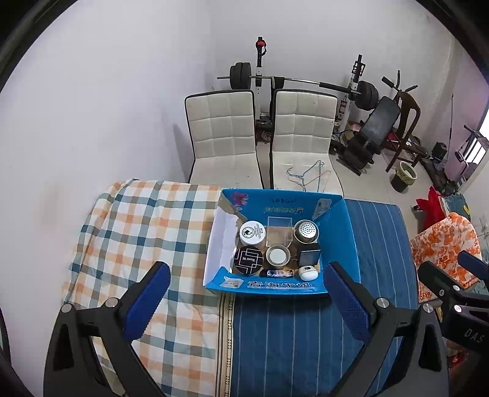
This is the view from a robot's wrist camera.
### Do you see a plaid cloth anywhere? Yes or no?
Yes

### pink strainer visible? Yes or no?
No

### Locate a white oval case and estimate the distance from the camera (centimetres). Write none for anything that's not in the picture.
[307, 272], 38.0 cm

### Give the pixel coordinates of the blue cardboard box. Write none for anything that's not in the picture.
[339, 226]

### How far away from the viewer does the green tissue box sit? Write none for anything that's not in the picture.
none

